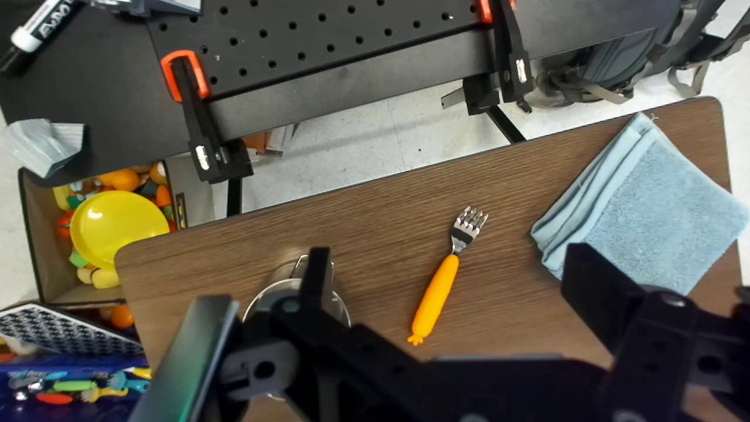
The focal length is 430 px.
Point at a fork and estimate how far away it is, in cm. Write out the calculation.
Location: (470, 221)
Opposite edges: (410, 342), (476, 209)
Span in pixels = √((476 − 410)² + (342 − 209)²) = 148 px
Physical span ≈ 15.7 cm
Depth = focal length × physical span ÷ span in pixels = 430 × 15.7 ÷ 148 = 45.6 cm
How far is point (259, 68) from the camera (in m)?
0.370
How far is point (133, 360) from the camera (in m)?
1.010
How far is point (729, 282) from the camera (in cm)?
46.3
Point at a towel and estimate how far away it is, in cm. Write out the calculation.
Location: (641, 207)
Opposite edges: (579, 176), (695, 283)
Span in pixels = √((695 − 579)² + (283 − 176)²) = 158 px
Physical span ≈ 16.2 cm
Depth = focal length × physical span ÷ span in pixels = 430 × 16.2 ÷ 158 = 44.1 cm
